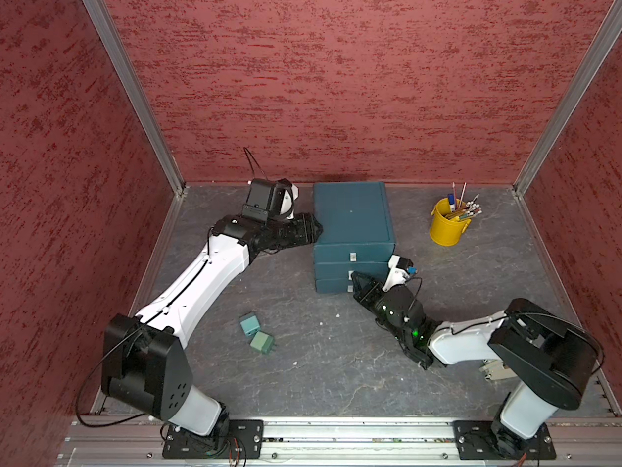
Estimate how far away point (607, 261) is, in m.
0.880
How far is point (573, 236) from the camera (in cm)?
100.9
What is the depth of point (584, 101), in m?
0.968
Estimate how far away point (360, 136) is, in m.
1.117
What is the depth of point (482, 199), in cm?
120.3
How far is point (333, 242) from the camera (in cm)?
81.1
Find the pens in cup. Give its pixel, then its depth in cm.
(463, 209), 95.6 cm
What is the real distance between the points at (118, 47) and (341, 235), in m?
0.720
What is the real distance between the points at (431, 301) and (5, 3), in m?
1.070
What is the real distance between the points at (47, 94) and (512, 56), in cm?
105.9
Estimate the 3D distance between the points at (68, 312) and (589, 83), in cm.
136.6
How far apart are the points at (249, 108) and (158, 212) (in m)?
0.448
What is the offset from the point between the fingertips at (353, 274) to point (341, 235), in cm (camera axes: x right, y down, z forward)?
-3.0, -9.7, -6.1
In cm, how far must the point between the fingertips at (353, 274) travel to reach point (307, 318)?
17.6
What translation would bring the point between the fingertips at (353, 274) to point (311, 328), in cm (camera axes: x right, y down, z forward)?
-10.5, 14.2, 3.1
